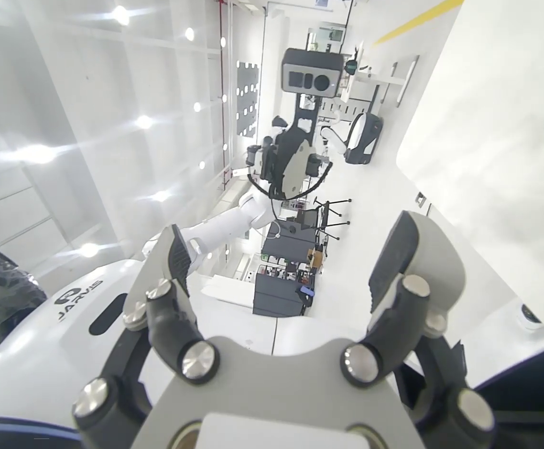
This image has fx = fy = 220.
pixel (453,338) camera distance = 1.09 m
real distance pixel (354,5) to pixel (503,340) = 7.83 m
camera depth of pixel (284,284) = 5.43 m
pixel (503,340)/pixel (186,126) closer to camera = pixel (503,340)
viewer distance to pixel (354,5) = 5.16 m
